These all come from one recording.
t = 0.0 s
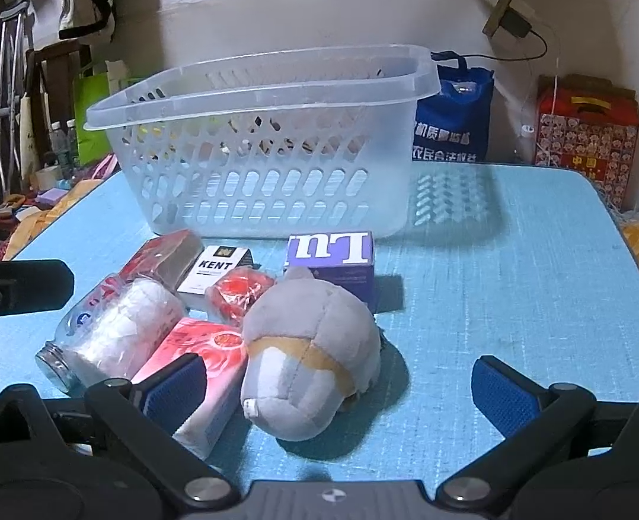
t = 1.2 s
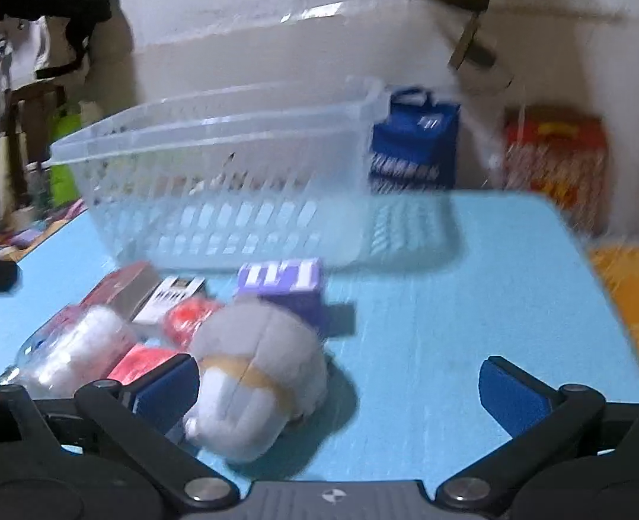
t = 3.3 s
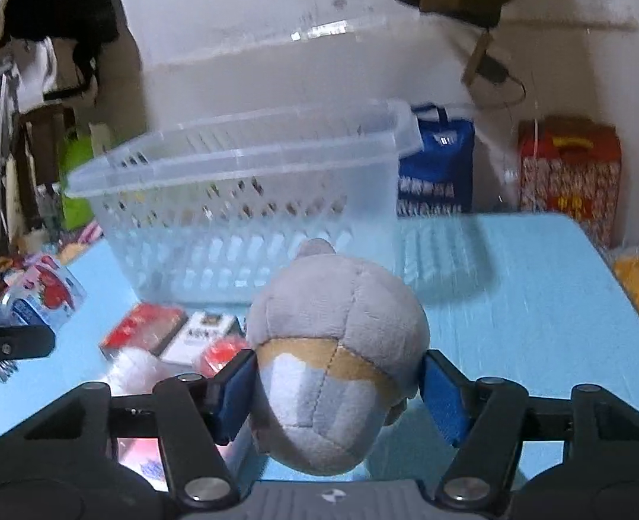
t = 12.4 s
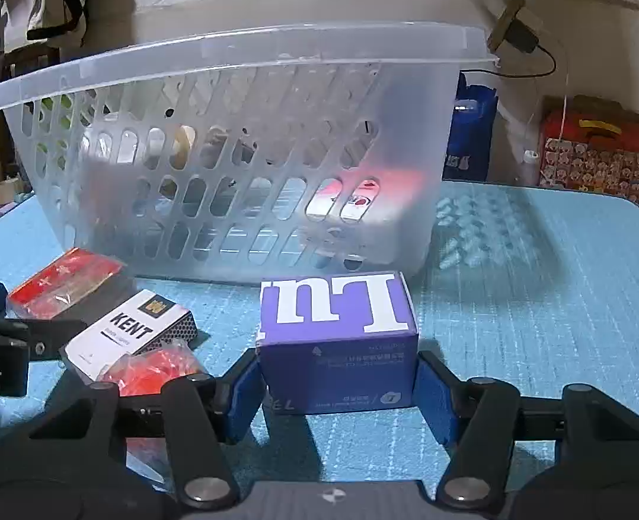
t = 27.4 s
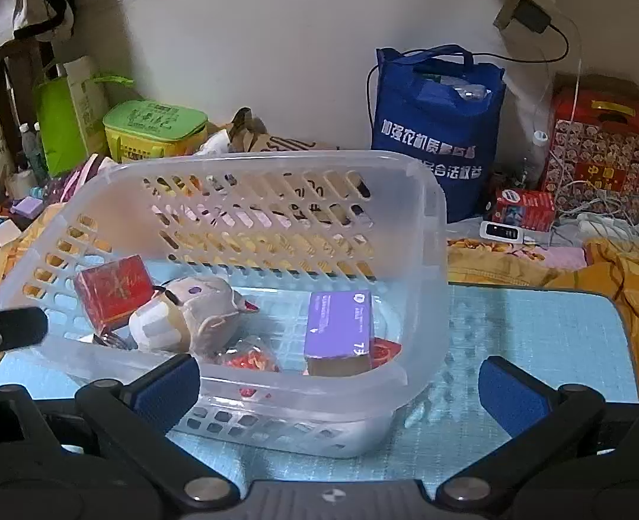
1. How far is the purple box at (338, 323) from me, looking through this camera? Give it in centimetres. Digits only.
26.2
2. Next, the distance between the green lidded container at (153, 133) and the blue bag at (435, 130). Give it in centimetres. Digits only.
66.7
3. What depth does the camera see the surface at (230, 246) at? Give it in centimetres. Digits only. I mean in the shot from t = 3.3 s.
32.6
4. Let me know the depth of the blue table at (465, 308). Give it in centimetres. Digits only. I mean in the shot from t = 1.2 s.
28.7
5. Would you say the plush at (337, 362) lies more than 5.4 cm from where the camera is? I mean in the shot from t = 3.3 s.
yes
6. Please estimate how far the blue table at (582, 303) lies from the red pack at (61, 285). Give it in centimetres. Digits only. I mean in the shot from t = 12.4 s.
27.1
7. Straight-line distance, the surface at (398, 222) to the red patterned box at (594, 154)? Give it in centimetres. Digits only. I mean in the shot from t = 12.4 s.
83.9
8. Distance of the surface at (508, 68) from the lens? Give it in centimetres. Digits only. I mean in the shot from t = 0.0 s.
90.9
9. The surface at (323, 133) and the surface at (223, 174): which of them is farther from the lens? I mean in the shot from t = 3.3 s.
surface at (323, 133)
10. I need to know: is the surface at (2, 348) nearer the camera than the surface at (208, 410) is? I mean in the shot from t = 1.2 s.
no
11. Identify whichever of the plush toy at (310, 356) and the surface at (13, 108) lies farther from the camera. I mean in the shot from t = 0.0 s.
surface at (13, 108)
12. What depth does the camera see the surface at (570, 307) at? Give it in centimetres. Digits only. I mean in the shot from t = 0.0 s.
25.7
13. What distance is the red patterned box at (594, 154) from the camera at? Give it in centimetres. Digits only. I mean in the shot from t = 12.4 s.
79.8
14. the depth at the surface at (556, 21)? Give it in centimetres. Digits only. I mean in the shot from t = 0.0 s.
80.0
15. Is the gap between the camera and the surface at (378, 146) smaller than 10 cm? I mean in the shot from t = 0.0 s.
no
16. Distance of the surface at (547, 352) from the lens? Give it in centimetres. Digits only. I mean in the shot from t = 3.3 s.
25.4
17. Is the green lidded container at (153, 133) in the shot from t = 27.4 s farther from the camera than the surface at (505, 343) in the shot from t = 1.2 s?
yes
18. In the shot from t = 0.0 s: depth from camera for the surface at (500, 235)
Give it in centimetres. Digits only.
33.3
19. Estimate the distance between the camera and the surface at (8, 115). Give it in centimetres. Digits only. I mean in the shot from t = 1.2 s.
131.6
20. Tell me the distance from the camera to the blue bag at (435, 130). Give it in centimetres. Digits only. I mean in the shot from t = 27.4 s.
78.0
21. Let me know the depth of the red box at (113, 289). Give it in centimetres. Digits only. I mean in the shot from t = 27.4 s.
32.1
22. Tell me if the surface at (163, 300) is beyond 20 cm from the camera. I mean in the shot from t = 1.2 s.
yes
